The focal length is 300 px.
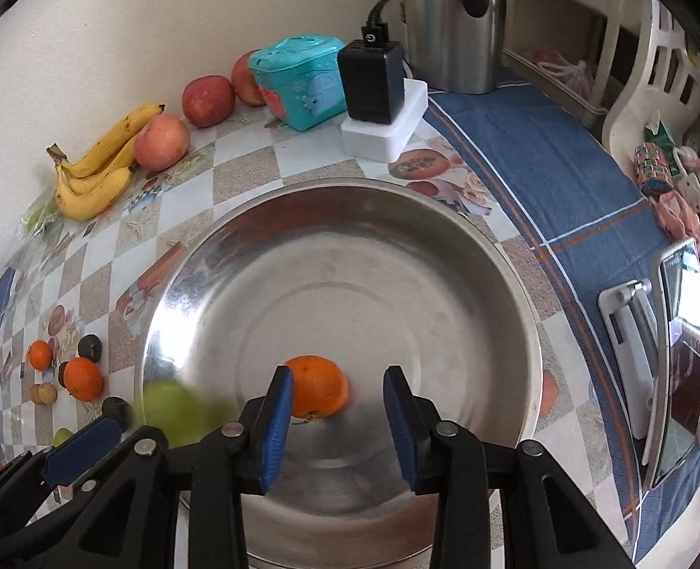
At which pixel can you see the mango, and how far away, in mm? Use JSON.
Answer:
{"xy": [179, 413], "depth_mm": 150}

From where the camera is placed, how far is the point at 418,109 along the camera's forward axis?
238 millimetres

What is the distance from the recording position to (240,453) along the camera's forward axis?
0.222 feet

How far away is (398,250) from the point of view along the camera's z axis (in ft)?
0.609

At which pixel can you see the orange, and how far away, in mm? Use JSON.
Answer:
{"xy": [318, 386], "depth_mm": 129}

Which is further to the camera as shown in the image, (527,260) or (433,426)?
(527,260)

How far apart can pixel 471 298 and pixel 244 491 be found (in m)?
0.147

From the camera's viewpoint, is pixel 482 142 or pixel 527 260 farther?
pixel 482 142

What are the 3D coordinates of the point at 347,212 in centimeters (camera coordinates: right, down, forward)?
(-0.2, -4.7, 19.1)

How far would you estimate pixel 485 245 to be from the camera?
150 millimetres

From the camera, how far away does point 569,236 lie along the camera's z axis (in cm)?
17.9

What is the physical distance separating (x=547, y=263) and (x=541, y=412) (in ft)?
0.331

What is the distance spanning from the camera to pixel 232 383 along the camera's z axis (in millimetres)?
168

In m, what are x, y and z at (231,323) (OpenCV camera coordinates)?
(-0.079, 0.026, 0.185)

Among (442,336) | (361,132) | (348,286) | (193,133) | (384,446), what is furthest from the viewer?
(193,133)

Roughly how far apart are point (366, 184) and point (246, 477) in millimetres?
170

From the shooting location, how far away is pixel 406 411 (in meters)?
0.084

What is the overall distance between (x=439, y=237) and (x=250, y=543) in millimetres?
203

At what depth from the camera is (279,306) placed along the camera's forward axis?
0.186 meters

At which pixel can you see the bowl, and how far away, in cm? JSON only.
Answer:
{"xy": [504, 276], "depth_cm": 14.1}
